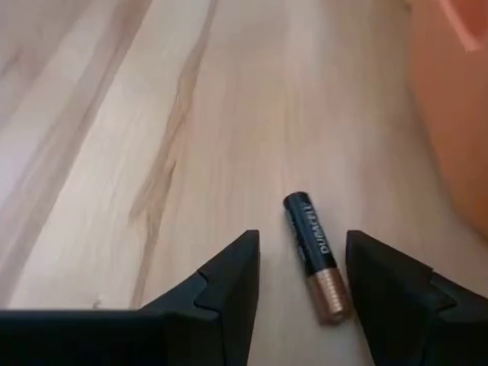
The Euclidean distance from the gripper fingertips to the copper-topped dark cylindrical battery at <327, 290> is 17 millimetres.
